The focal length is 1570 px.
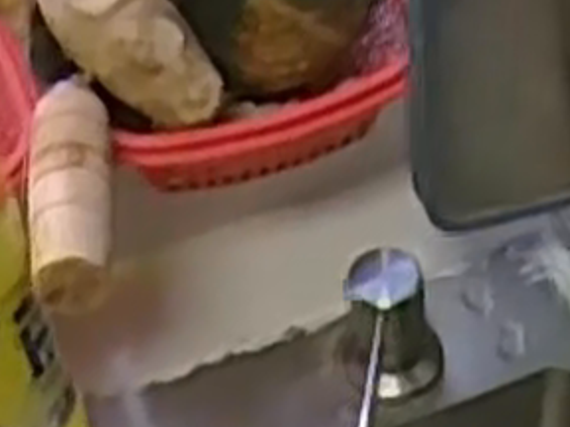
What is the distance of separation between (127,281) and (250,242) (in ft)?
0.20

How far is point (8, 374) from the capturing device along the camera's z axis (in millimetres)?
550

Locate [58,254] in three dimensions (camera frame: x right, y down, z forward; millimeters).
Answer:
(-73, 13, 510)

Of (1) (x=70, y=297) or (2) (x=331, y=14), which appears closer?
(1) (x=70, y=297)

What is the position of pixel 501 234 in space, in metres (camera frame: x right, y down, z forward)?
(0.098, 0.009, 0.711)

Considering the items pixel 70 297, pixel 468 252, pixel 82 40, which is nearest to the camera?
pixel 70 297

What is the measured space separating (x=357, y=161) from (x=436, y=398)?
0.12 m

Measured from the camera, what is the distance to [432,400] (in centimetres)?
66.7

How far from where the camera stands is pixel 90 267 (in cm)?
51.2

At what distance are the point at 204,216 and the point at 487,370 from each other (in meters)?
0.15

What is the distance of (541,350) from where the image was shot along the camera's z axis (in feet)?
2.16

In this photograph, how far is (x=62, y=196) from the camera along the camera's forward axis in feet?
1.75

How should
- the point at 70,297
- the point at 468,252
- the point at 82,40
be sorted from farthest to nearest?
the point at 468,252 > the point at 82,40 > the point at 70,297

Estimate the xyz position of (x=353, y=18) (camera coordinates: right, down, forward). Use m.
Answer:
(0.027, -0.076, 0.615)

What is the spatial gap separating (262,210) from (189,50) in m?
0.14

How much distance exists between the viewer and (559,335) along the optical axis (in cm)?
66.1

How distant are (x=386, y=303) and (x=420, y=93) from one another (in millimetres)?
89

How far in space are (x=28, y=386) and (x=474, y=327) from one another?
206 mm

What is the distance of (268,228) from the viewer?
72.2 centimetres

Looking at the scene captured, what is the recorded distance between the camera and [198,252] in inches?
28.19

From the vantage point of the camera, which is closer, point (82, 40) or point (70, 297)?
point (70, 297)

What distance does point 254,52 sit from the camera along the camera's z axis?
616 millimetres
